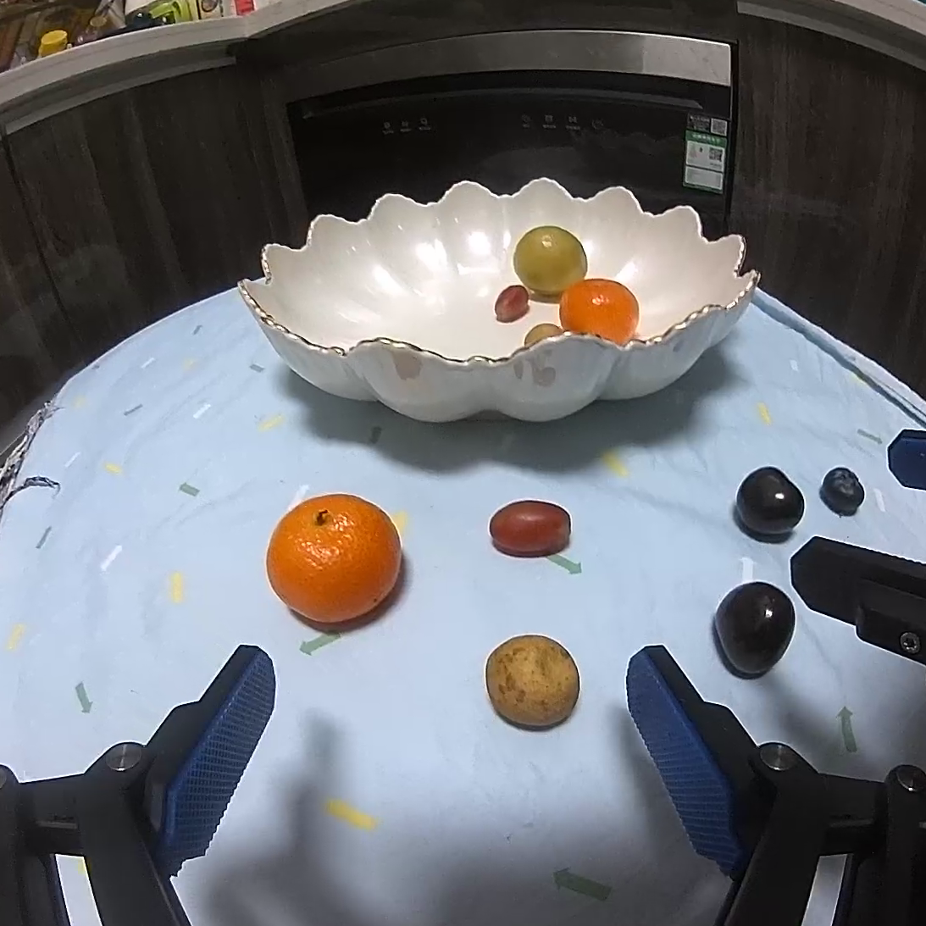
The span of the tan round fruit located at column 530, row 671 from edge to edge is 2.6 centimeters.
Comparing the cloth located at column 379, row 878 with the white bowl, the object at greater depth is the white bowl.
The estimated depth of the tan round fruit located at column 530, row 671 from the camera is 13.3 centimeters.
